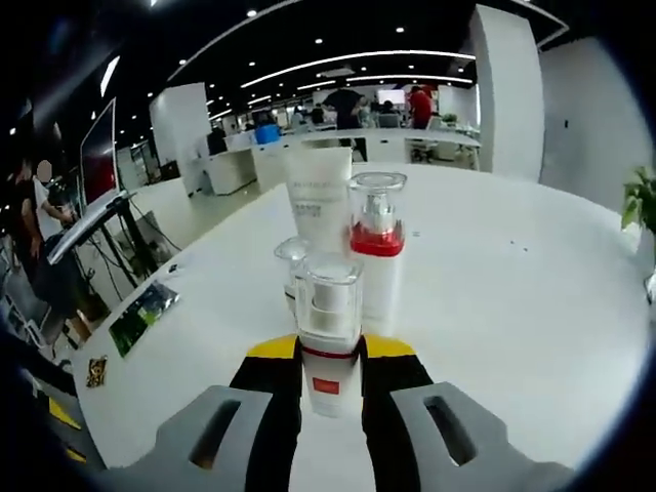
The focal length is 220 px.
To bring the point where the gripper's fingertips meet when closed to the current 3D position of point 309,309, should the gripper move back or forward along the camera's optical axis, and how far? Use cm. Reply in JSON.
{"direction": "back", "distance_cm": 4.0}

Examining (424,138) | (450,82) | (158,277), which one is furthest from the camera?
(450,82)

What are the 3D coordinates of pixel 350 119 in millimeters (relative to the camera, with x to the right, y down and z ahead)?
(318, -1961, 3053)

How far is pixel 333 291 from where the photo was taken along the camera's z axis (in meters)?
0.081

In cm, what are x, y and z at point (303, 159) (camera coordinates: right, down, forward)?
(-1.9, -6.0, 14.9)

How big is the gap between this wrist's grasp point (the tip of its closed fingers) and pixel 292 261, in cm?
6.6

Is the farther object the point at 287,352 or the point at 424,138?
the point at 424,138

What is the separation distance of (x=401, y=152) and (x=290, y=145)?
1.337m

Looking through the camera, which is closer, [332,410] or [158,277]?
[332,410]

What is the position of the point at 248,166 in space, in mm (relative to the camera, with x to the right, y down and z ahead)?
(-1436, -1339, 3473)

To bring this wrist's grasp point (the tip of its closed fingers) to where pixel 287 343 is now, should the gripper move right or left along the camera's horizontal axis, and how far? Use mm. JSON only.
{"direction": "left", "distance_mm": 31}

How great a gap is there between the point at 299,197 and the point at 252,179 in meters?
3.904

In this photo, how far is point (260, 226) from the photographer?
0.480 metres

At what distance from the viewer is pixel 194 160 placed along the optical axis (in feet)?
11.138

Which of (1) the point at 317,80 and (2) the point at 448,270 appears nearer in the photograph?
(2) the point at 448,270

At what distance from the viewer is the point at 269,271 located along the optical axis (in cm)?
33.6

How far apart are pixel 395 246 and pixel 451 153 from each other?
14.994ft

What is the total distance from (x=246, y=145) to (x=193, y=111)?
191.3 cm

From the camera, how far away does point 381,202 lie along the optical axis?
137 millimetres

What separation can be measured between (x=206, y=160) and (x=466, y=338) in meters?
3.974

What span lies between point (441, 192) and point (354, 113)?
3.102 m

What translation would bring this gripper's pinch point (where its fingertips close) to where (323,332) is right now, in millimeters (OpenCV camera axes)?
(-14, -16, -40)

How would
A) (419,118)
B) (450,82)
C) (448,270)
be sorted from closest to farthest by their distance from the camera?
(448,270), (419,118), (450,82)

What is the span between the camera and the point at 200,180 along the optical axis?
3.628 m

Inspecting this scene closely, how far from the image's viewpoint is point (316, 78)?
4224mm

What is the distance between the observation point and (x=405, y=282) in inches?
11.07

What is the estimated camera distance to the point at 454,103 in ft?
12.995
